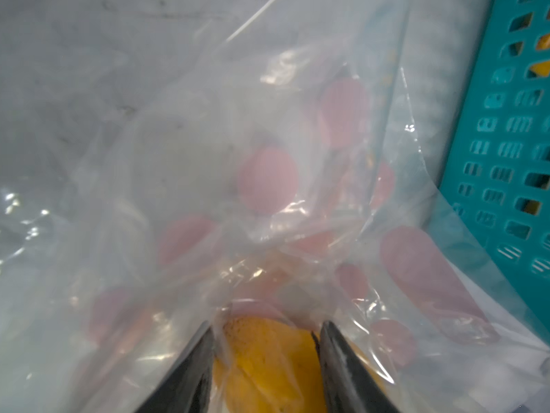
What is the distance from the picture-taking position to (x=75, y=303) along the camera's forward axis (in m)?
0.09

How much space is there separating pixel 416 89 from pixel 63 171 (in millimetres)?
153

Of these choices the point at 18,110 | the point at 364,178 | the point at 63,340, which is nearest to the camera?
the point at 18,110

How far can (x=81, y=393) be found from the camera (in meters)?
0.10

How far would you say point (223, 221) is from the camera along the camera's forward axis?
0.10 m

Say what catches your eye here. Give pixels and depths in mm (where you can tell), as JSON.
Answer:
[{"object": "zip-top bag", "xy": [196, 172], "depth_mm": 88}, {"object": "pear", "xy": [267, 361]}]

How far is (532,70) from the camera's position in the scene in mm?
104

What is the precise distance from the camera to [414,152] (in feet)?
0.43

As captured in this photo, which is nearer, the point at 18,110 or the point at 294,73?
the point at 18,110

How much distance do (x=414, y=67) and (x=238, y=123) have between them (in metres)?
0.09

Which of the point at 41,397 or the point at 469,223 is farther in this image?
the point at 469,223

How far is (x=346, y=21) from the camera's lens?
9.3cm

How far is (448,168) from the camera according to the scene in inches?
5.49

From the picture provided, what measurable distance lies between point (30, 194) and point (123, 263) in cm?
3.4

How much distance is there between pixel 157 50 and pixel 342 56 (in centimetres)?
7.1

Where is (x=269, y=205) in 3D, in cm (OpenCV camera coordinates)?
(-0.3, 0.0, 10.4)

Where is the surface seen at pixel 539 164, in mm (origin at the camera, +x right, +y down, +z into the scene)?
(112, -17, 99)

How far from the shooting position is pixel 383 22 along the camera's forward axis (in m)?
0.10
